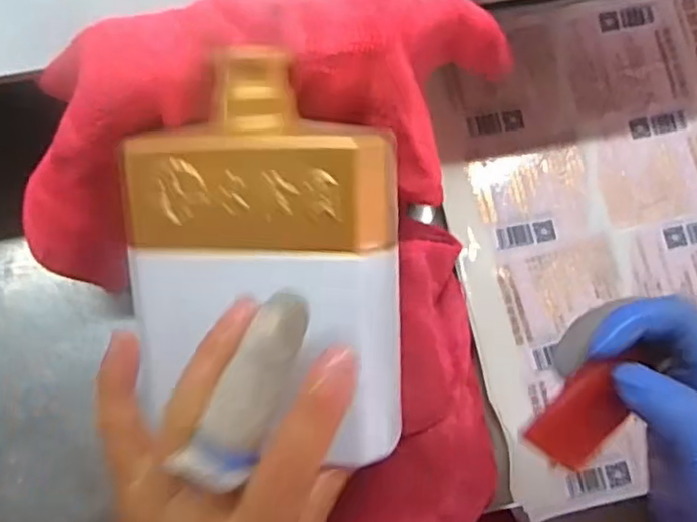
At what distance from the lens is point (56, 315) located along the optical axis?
0.395 m

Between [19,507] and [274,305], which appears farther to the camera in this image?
[19,507]

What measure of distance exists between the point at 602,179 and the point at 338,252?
237 mm

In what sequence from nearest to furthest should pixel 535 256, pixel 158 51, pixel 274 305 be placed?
pixel 274 305 → pixel 158 51 → pixel 535 256

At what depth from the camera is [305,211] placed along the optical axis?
25.4 centimetres

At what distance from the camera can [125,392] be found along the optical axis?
0.243 m

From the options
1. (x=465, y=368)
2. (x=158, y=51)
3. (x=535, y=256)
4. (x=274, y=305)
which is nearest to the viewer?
(x=274, y=305)

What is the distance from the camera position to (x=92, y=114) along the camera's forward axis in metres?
0.269

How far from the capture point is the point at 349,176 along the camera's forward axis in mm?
250

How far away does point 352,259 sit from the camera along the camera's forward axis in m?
0.254

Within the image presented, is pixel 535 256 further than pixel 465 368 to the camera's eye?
Yes

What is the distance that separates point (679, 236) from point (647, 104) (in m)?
0.088

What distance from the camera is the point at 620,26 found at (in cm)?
43.9

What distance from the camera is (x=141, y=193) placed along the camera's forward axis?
26.5 centimetres

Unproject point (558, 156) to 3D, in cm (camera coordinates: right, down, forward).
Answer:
(13.3, -6.6, 42.3)

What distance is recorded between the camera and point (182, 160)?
0.258 metres

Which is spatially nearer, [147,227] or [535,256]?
[147,227]

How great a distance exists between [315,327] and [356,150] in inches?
2.72

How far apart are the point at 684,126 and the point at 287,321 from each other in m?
0.329

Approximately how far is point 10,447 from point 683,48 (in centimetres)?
48.1

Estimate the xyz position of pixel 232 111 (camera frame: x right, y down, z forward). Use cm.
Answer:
(-4.6, -5.9, 26.6)

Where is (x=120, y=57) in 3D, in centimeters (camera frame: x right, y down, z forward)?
(-9.0, -8.0, 26.5)

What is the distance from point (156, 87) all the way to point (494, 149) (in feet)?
0.743
